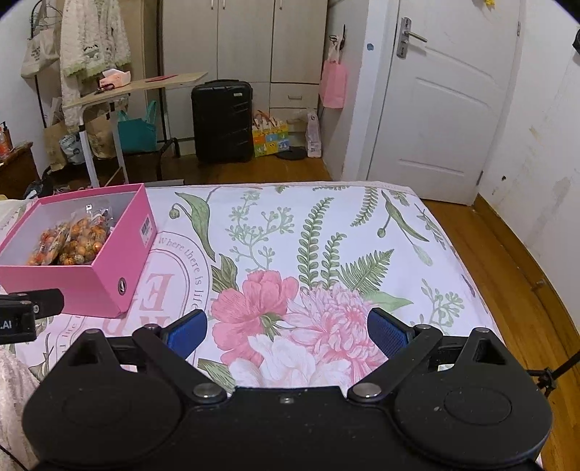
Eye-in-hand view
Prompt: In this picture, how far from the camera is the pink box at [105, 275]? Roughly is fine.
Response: Its depth is about 29 cm.

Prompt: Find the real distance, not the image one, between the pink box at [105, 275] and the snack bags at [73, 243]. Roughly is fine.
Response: About 13 cm.

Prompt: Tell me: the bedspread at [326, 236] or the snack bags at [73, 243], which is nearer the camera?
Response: The snack bags is the nearer one.

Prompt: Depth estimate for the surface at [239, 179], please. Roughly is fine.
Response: The depth is 153 cm.

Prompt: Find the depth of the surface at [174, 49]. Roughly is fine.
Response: It's roughly 122 cm from the lens.

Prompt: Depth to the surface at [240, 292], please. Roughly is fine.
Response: Roughly 38 cm.

